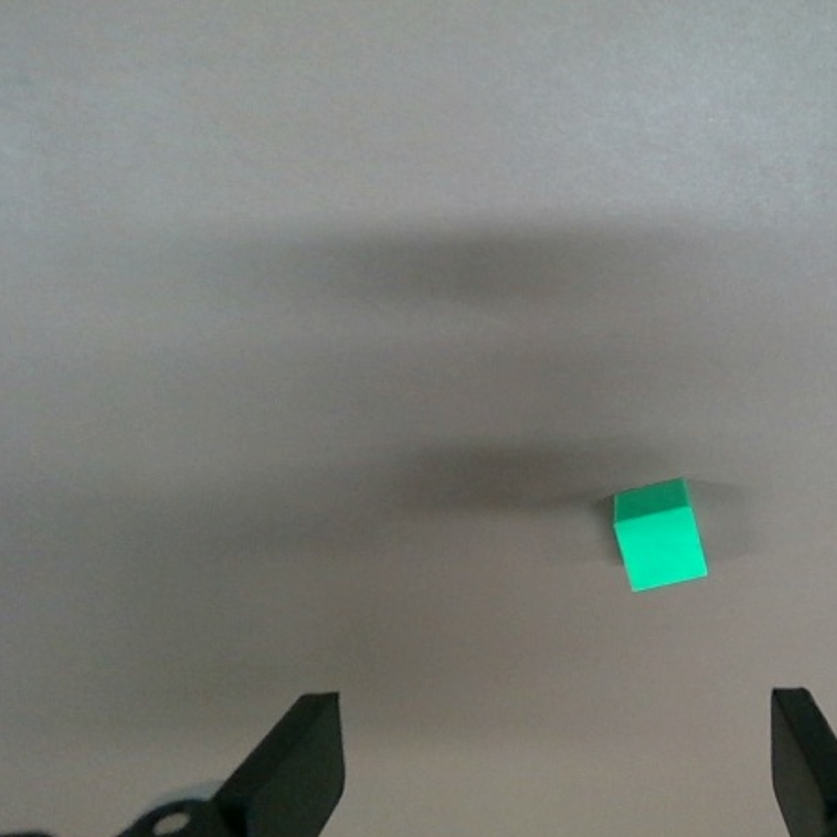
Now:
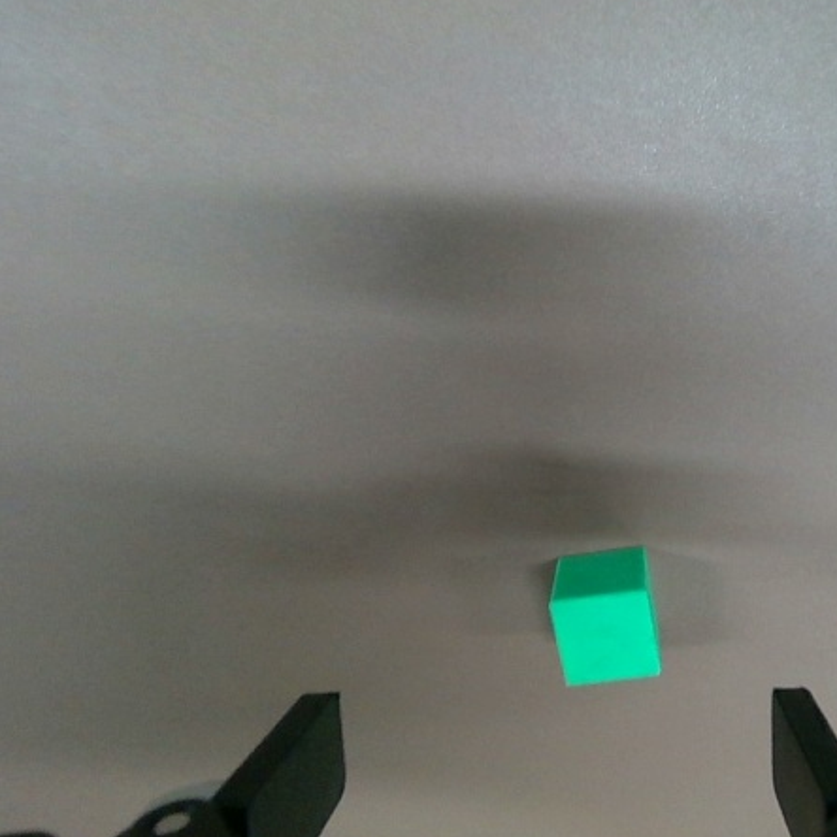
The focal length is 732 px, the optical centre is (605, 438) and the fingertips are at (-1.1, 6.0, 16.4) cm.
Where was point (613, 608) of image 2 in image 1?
[665, 524]
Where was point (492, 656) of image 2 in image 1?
[566, 579]
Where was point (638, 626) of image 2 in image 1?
[687, 539]
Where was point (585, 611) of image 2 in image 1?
[642, 529]
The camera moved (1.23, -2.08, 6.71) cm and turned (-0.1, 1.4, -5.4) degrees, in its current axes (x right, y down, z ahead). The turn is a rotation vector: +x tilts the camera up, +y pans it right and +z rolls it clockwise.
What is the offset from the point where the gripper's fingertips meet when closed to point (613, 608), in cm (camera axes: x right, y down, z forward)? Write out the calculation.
Same point in image 1: (665, 524)
Lens distortion: small
Corrected for the turn = (665, 524) rotated by (0.1, -1.4, 5.4) degrees = (639, 527)
Disparity in y = 527 − 608 = -81 px
Pixels from centre = 527 − 438 = 89 px
Depth = (focal length × move down − pixels from centre × move ahead) ÷ disparity = (732 × (-2.08) − 89 × 6.71) ÷ (-81) = (-1522.56 − 597.19) ÷ (-81) = -2119.75 ÷ (-81) = 26.2 cm
Right of the camera = (x − centre x) × depth ÷ focal length = (613 − 605) × 26.2 ÷ 732 = 0.3 cm
Down from the camera = (y − centre y) × depth ÷ focal length = (608 − 438) × 26.2 ÷ 732 = 6.1 cm
Offset = (right, down, depth) − fingertips = (0.3, 6.1, 26.2) − (-1.1, 6.0, 16.4) = (1.4, 0.1, 9.8) cm
Would the fingertips close on that exact spot? no
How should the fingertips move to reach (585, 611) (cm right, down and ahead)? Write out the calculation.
Same point in image 1: (642, 529)
Lens distortion: small
Corrected for the turn = (642, 529) rotated by (0.1, -1.4, 5.4) degrees = (615, 530)
Disparity in y = 530 − 611 = -81 px
Pixels from centre = 530 − 438 = 92 px
Depth = (focal length × move down − pixels from centre × move ahead) ÷ disparity = (732 × (-2.08) − 92 × 6.71) ÷ (-81) = (-1522.56 − 617.32) ÷ (-81) = -2139.88 ÷ (-81) = 26.4 cm
Right of the camera = (x − centre x) × depth ÷ focal length = (585 − 605) × 26.4 ÷ 732 = -0.7 cm
Down from the camera = (y − centre y) × depth ÷ focal length = (611 − 438) × 26.4 ÷ 732 = 6.2 cm
Offset = (right, down, depth) − fingertips = (-0.7, 6.2, 26.4) − (-1.1, 6.0, 16.4) = (0.4, 0.2, 10.0) cm
Would the fingertips close on that exact spot? no
